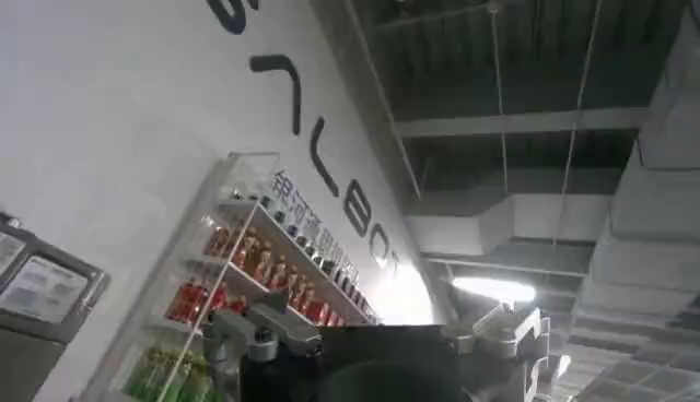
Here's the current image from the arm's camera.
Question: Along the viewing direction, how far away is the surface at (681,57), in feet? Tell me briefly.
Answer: About 6.9 ft from the camera.

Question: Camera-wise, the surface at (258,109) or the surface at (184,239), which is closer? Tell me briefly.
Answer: Should be the surface at (184,239).

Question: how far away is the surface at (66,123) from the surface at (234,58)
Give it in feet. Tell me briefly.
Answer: 3.4 ft or so.

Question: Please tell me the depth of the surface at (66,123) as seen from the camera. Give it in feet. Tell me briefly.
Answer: That's 4.4 ft.

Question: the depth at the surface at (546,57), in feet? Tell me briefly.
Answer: Around 11.4 ft.

